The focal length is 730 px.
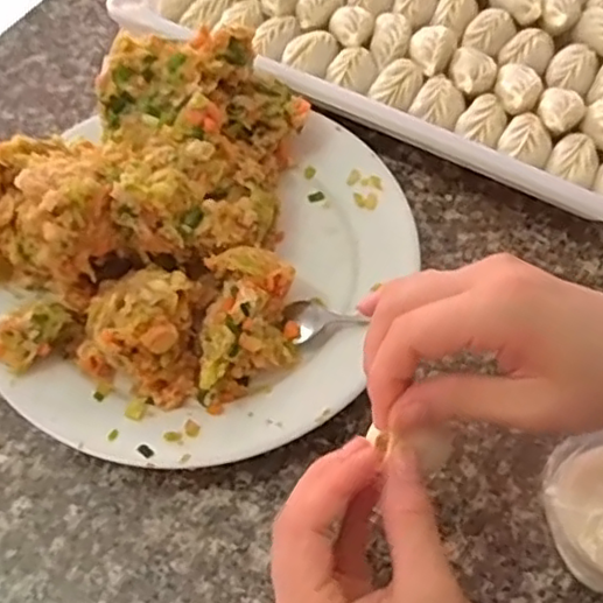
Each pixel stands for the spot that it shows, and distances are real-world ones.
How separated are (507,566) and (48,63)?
45.6 cm

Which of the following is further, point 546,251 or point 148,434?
point 546,251

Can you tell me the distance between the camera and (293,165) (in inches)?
18.30

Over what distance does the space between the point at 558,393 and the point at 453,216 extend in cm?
21.6

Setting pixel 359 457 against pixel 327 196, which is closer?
pixel 359 457

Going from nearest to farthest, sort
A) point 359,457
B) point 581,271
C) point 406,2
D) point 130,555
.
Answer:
point 359,457
point 130,555
point 581,271
point 406,2

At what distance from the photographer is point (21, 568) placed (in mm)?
357

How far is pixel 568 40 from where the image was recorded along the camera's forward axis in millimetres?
495

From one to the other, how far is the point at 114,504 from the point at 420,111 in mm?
285

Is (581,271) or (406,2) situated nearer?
(581,271)

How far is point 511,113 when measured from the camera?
0.454 m

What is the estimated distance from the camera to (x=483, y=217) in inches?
18.01

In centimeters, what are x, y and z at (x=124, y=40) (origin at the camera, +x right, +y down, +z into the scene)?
(-9.4, -13.8, 41.5)

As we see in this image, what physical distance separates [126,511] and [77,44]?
0.352m

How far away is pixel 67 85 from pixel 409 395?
1.245ft

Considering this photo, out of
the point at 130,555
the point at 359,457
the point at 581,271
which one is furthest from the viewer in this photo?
the point at 581,271

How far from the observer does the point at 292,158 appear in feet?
1.525

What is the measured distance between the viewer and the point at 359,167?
453mm

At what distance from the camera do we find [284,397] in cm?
37.7

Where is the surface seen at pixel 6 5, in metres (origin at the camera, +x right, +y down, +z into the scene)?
(-0.803, -0.799, 2.140)

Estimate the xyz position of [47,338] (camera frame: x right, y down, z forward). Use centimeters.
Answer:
(-13.3, 2.1, 38.9)

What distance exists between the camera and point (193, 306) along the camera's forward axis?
39.5 cm

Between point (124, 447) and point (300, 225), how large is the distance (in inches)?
6.70
